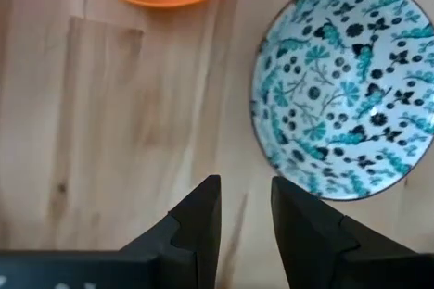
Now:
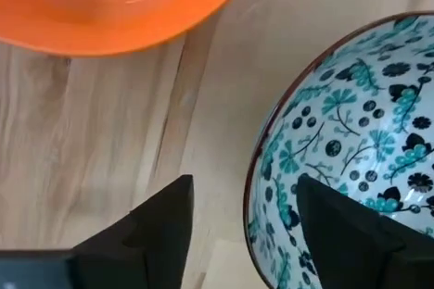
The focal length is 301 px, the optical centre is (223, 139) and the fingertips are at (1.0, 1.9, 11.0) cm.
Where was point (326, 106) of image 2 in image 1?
[308, 59]
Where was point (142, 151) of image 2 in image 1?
[193, 97]
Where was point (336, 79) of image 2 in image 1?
[314, 36]
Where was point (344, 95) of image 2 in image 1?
[320, 51]
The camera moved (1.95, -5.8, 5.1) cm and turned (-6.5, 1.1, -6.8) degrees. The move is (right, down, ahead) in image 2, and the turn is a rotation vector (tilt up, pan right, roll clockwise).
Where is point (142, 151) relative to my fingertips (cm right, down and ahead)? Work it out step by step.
In image 1: (193, 97)
Lens distortion: small
Corrected for the turn = (193, 97) rotated by (6.5, -1.1, 6.8) degrees = (194, 58)
Disparity in y = 58 - 151 = -93 px
Pixels from centre = 58 - 139 = -81 px
Depth = (focal length × move down - pixels from centre × move ahead) / disparity = (301 × (-5.8) - (-81) × 5.1) / (-93) = (-1745.8 - (-413.1)) / (-93) = -1332.7 / (-93) = 14.3 cm
Right of the camera = (x - centre x) × depth / focal length = (142 - 223) × 14.3 / 301 = -3.8 cm
Down from the camera = (y - centre y) × depth / focal length = (151 - 139) × 14.3 / 301 = 0.6 cm
From the fingertips = (right, down, depth) - fingertips = (-3.8, 0.6, 14.3) - (1.0, 1.9, 11.0) = (-4.8, -1.3, 3.3) cm
Between the fingers? no
